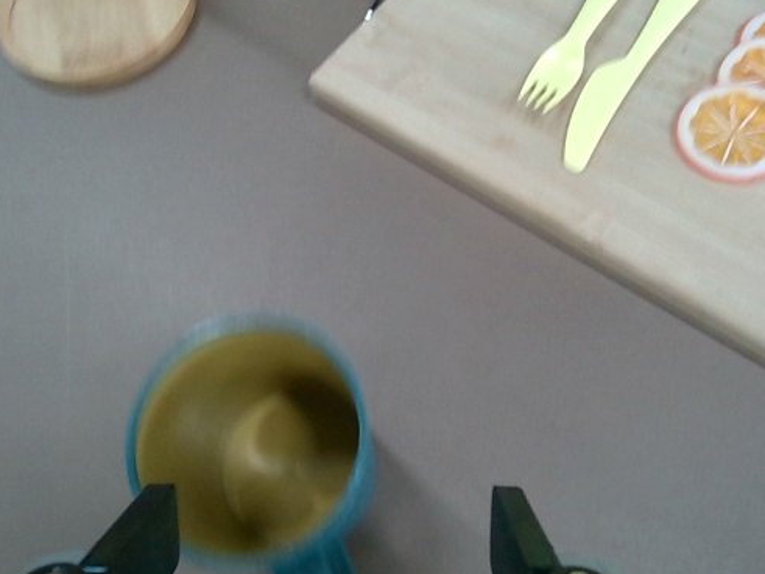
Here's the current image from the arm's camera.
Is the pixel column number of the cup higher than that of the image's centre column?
no

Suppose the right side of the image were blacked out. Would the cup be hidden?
no

